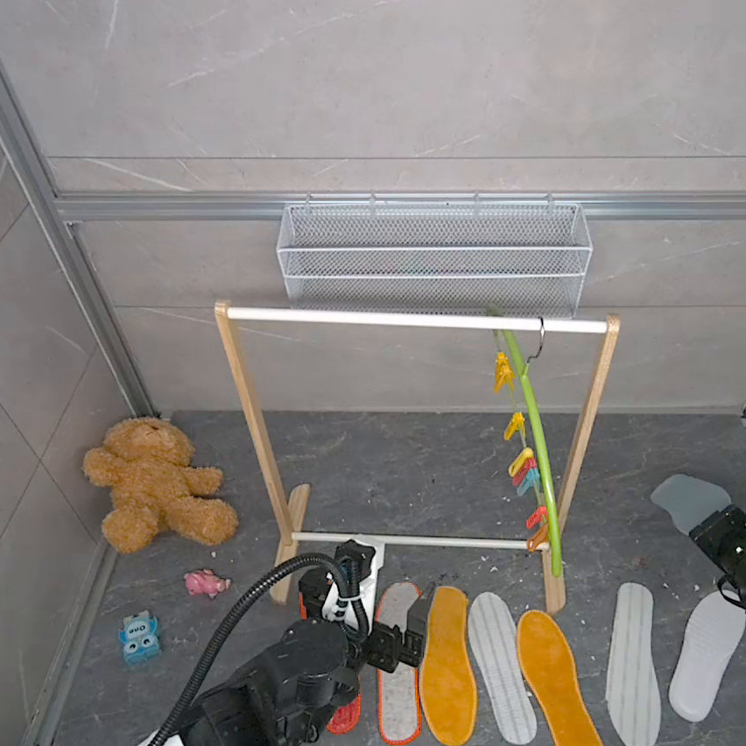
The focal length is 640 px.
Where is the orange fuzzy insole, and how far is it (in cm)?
(548, 660), 91.4 cm
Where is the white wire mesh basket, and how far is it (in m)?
(548, 246), 0.939 m
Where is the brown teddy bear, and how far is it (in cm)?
(149, 470), 104.1 cm
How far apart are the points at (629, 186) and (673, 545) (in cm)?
56.1
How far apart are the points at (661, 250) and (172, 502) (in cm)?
87.5
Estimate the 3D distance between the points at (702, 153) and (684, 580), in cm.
62.9
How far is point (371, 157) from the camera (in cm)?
89.4
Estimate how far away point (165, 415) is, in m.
1.247
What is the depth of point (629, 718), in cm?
86.8
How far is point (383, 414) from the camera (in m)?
1.235
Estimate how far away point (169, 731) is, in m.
0.499
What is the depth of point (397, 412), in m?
1.243
